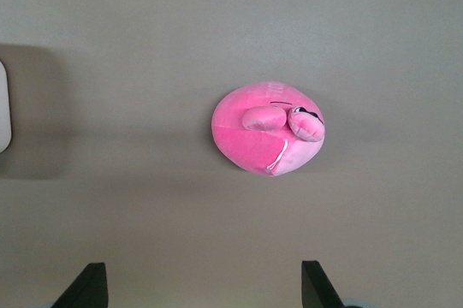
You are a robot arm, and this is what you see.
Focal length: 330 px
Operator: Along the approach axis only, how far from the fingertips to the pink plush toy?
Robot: 29.4 cm.
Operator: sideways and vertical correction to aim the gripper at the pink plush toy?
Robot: Right by 7.2 cm, up by 5.4 cm.
